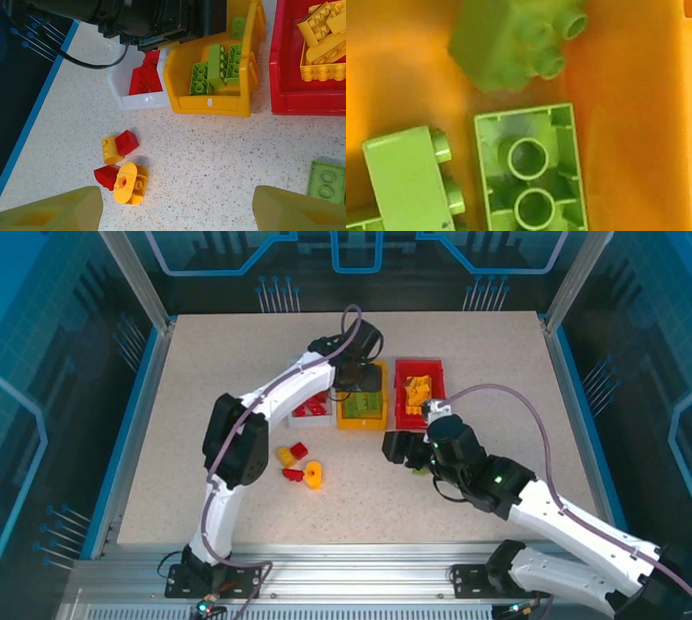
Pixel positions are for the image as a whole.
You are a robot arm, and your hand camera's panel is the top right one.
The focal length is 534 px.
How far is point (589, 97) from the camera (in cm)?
16.6
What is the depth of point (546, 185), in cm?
16.9
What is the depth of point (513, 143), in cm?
16.1
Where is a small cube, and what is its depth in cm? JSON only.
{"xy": [517, 23], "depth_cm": 14.3}
